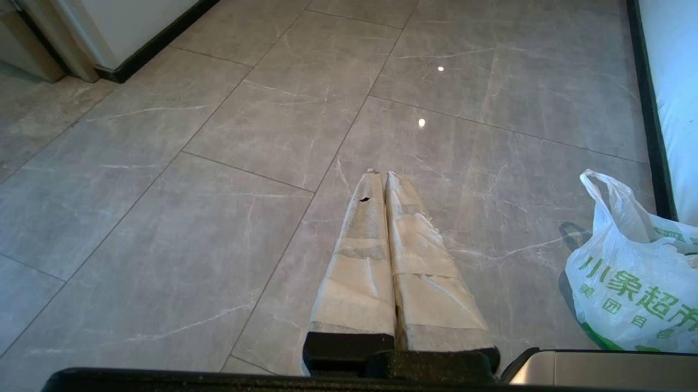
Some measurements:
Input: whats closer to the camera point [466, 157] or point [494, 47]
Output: Point [466, 157]
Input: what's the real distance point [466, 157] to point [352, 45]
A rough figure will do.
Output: 0.6 m
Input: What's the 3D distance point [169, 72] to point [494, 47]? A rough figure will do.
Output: 1.2 m
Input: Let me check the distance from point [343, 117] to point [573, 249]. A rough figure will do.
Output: 0.7 m
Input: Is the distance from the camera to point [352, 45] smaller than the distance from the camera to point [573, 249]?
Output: No
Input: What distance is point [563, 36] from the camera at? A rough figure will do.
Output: 1.4 m
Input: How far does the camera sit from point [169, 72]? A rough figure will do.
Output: 1.2 m
